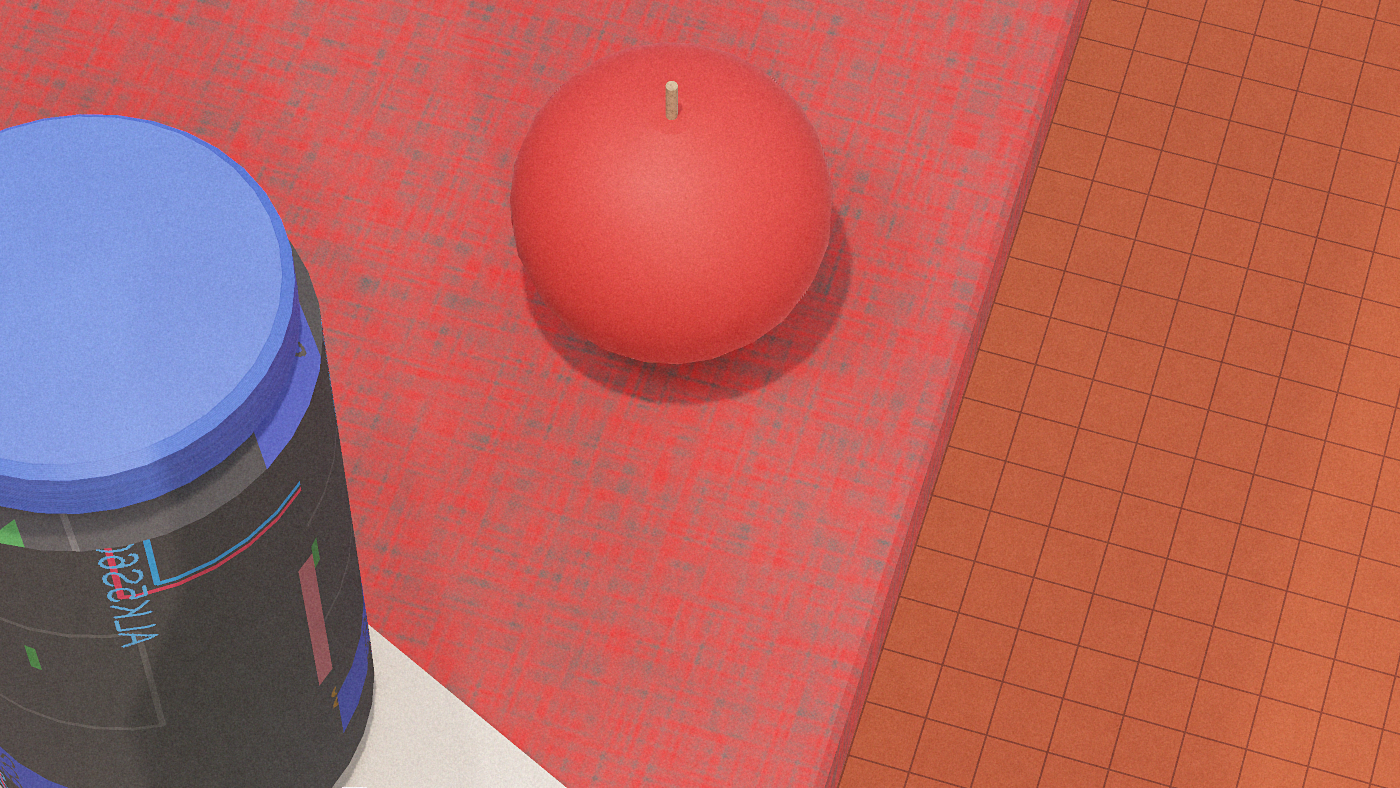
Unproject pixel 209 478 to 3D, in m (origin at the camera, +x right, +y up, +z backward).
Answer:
(-0.083, -0.014, -0.602)

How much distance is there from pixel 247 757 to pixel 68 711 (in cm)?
4.2

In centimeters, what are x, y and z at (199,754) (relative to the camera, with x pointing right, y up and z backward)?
(-9.4, -6.8, -67.0)

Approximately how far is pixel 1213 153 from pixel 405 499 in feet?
2.877

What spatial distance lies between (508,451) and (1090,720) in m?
0.701

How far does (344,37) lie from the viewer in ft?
2.711

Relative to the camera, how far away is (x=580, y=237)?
0.735 meters

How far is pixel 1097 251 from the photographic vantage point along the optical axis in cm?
155.0

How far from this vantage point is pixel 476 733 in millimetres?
730

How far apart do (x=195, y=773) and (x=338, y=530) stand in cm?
5.7

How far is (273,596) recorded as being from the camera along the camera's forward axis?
64.0 cm

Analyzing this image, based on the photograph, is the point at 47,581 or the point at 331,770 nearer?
the point at 47,581

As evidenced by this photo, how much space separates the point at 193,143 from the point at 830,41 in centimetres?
24.2

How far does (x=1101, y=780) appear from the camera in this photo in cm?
141.5

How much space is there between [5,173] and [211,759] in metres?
0.125

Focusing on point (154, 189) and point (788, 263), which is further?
point (788, 263)

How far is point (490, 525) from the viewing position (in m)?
0.758

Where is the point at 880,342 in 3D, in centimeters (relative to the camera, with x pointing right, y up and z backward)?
(4.0, 1.1, -78.3)

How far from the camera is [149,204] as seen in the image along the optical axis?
61.2 centimetres

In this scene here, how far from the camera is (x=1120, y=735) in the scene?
1.426m
